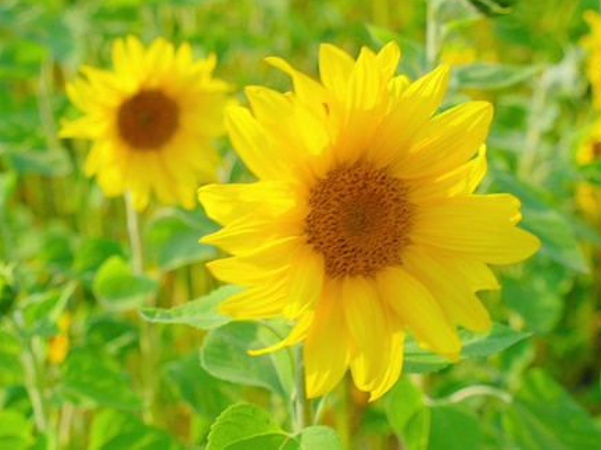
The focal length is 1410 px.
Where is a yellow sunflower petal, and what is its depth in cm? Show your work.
Location: (476, 229)
Opposite edges: (415, 221), (537, 239)
Span in pixels = sqrt((537 - 415)^2 + (239 - 221)^2) = 123 px
Physical span ≈ 6.1 cm
Distance from the camera = focal length * physical span / span in pixels = 1410 * 6.1 / 123 = 69.9 cm
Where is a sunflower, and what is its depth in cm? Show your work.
Location: (362, 218)
Opposite edges: (332, 46), (387, 388)
Span in pixels = sqrt((387 - 332)^2 + (388 - 46)^2) = 346 px
Physical span ≈ 17.1 cm
Distance from the camera = focal length * physical span / span in pixels = 1410 * 17.1 / 346 = 69.7 cm
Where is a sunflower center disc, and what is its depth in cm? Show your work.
Location: (358, 220)
Opposite edges: (346, 275), (369, 165)
Span in pixels = sqrt((369 - 346)^2 + (275 - 165)^2) = 112 px
Physical span ≈ 5.7 cm
Distance from the camera = focal length * physical span / span in pixels = 1410 * 5.7 / 112 = 71.8 cm
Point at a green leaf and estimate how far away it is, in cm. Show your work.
Location: (468, 347)
Opposite edges: (403, 363), (528, 332)
Span in pixels = sqrt((528 - 403)^2 + (363 - 332)^2) = 129 px
Physical span ≈ 6.9 cm
Distance from the camera = focal length * physical span / span in pixels = 1410 * 6.9 / 129 = 75.4 cm
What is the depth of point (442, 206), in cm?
71.5
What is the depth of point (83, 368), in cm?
88.2
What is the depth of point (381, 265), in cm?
72.1
